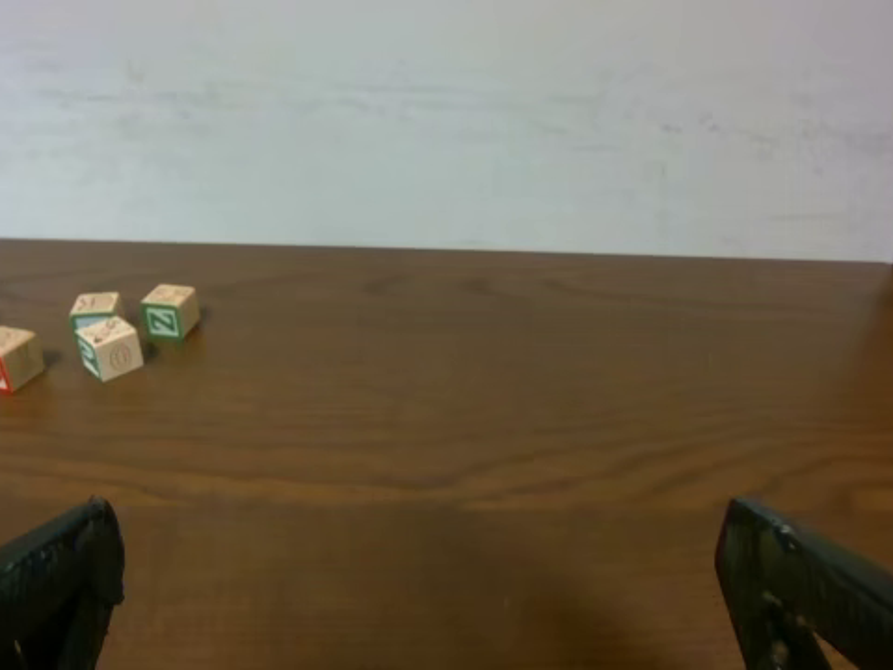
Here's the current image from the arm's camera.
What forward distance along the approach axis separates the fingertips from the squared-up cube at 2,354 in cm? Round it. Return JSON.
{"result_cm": 26}
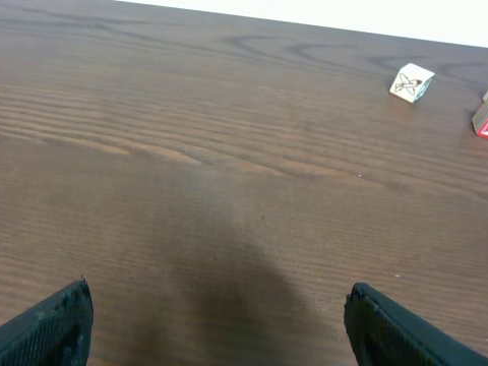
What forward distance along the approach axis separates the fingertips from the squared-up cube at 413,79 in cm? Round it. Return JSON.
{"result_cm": 31}
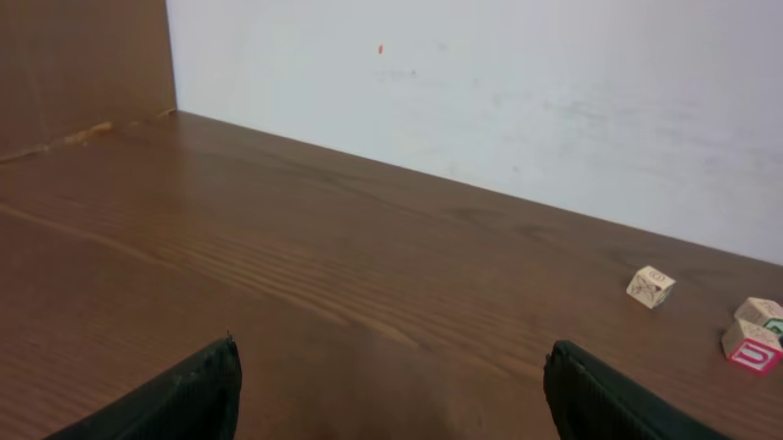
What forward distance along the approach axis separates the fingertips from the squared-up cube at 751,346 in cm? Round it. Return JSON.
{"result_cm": 20}
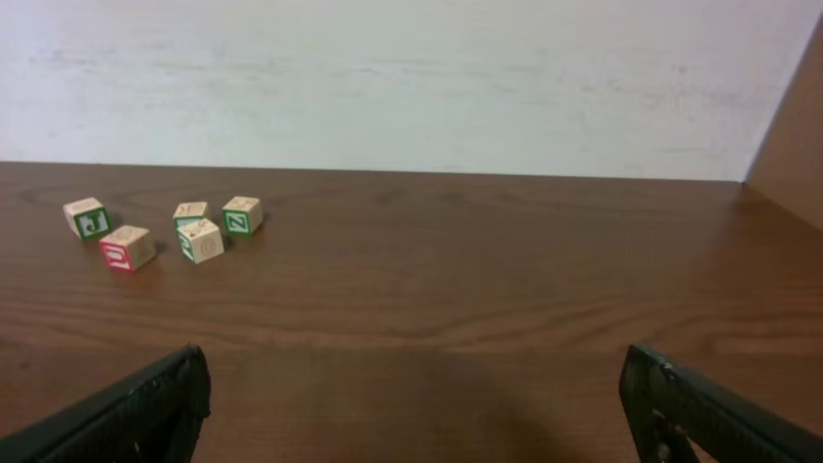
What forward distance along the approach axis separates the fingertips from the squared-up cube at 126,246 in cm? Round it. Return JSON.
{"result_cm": 26}
